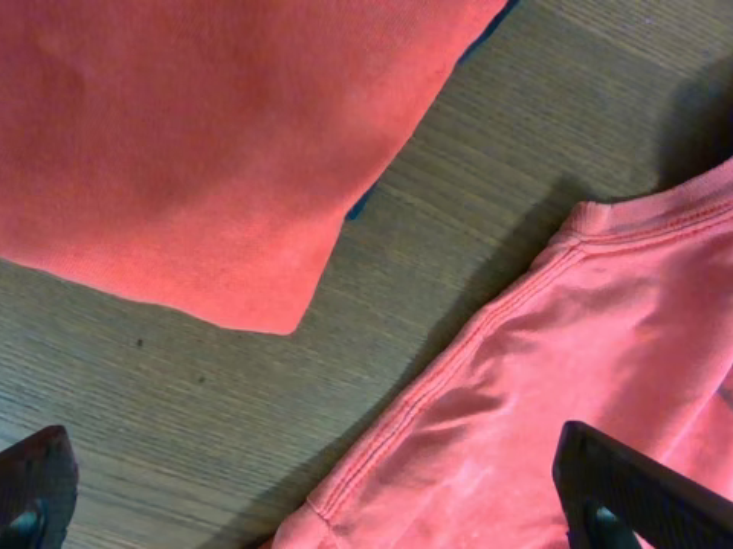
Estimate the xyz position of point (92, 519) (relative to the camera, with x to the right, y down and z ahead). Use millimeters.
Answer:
(-116, 104, 197)

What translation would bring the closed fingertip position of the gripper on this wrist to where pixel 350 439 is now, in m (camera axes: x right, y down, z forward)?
(0.003, 0.038, 0.122)

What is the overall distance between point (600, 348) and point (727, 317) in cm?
5.5

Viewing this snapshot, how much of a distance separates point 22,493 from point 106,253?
68 millimetres

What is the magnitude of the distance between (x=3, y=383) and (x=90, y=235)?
11.5 centimetres

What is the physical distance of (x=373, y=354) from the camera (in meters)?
0.216

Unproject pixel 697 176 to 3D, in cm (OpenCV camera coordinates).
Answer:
(14.4, -4.3, 23.1)

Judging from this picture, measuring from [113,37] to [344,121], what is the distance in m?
0.061

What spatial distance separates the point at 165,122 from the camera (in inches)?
4.71

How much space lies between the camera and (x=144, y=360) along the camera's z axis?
0.651 ft

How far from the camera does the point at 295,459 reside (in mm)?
212

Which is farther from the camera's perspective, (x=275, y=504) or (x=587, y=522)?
(x=275, y=504)

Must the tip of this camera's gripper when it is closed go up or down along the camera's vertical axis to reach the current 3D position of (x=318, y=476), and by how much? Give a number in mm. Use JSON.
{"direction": "down", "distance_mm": 54}

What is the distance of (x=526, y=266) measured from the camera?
228 millimetres

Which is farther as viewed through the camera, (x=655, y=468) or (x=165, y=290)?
(x=165, y=290)

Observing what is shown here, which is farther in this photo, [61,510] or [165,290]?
[165,290]

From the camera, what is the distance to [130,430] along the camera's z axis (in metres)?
0.199

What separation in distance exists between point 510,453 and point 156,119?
0.199 meters

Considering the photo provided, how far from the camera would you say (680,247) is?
23.8 cm

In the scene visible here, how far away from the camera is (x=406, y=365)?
0.220 metres

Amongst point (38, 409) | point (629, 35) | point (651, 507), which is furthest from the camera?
point (629, 35)

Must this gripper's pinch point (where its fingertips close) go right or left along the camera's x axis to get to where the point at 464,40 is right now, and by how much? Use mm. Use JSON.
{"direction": "right", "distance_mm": 37}

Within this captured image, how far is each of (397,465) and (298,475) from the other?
0.141 feet

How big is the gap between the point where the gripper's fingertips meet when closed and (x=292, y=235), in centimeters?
7.2

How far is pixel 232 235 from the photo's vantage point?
0.139 m

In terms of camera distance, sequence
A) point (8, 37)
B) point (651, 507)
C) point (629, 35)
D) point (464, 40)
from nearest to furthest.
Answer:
point (651, 507), point (8, 37), point (464, 40), point (629, 35)

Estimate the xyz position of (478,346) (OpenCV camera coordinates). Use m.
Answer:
(0.049, 0.032, 0.223)
